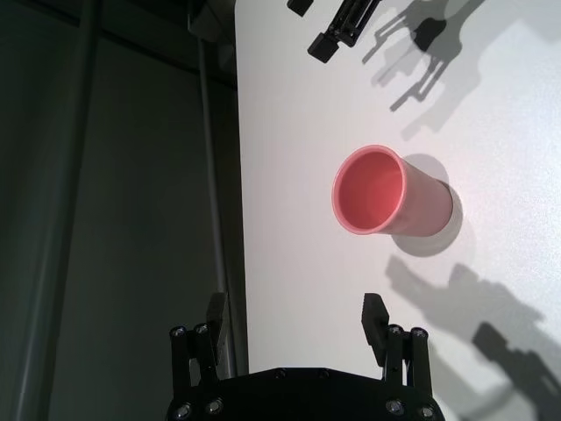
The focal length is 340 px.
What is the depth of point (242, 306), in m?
0.981
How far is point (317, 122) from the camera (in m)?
0.443
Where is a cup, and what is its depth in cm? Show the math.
Position in the image: (380, 195)
Opposite edges: (332, 188), (449, 192)
Apparent size = √((449 - 332)² + (192 - 188)²) = 117 px
Real size ≈ 9.5 cm
Distance from the camera = focal length × real size / apparent size = 340 × 9.5 / 117 = 27.6 cm
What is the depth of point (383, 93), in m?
0.363
